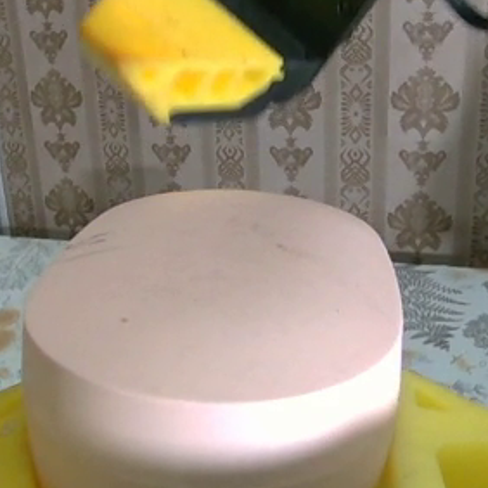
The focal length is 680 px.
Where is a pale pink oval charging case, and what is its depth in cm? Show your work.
Position in the image: (213, 329)
Opposite edges: (25, 385), (398, 385)
Span in the image = 398 - 25 = 373 px
True span ≈ 3.4 cm
Distance from the camera = focal length · true span / span in the image = 680 · 3.4 / 373 = 6.2 cm
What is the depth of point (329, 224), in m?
0.087
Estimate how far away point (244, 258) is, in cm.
7.5
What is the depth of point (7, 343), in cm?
59.6
